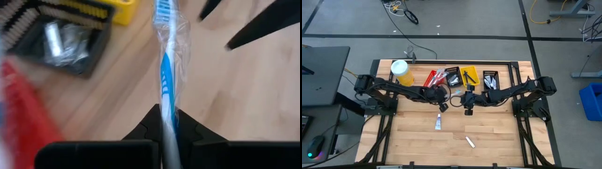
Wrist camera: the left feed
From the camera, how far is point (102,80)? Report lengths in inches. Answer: Approximately 8.8 in.
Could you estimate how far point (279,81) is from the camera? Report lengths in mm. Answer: About 245 mm from the camera.
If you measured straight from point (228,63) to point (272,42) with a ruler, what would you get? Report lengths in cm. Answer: About 10.6 cm, straight-line.
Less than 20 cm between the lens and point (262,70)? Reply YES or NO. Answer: NO
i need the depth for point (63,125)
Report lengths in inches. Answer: Point (63,125) sits about 7.7 in away.
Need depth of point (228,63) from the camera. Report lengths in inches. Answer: 9.9 in, roughly.
